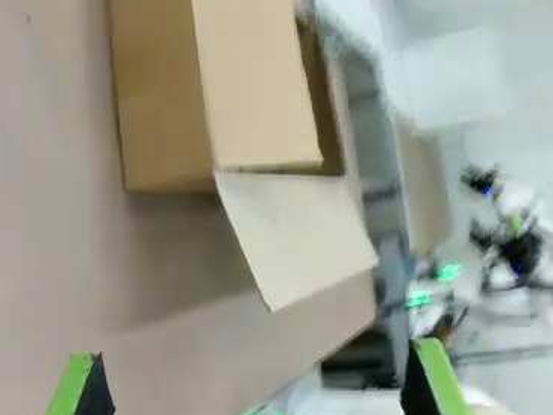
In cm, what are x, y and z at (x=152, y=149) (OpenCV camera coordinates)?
(-11.3, -5.3, 49.1)

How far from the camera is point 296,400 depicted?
1.02m

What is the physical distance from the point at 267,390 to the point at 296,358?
9.5cm

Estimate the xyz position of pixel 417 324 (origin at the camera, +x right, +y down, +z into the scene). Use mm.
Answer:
(533, 438, 1996)

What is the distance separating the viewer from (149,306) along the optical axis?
1.700ft

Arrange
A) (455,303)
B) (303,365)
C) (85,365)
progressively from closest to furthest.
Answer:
(85,365)
(303,365)
(455,303)

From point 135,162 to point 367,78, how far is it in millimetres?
2799

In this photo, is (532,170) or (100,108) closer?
(100,108)

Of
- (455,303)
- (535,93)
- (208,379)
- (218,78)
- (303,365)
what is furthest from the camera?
(535,93)

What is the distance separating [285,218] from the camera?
0.56m

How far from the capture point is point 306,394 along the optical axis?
3.413 feet

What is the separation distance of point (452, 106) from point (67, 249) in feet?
6.85

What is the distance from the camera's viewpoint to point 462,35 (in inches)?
85.92

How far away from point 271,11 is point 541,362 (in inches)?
114.71

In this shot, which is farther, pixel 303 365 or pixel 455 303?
pixel 455 303

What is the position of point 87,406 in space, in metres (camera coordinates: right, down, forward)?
(-0.043, 0.047, 0.117)

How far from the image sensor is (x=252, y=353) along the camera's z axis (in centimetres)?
68.1

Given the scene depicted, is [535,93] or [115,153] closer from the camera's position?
[115,153]

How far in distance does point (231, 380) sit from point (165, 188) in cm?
24.8

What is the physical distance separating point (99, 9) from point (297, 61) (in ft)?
0.69

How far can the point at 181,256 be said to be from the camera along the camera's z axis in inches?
22.70

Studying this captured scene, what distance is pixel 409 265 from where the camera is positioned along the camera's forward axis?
2050 millimetres

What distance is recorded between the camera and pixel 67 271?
0.43 metres
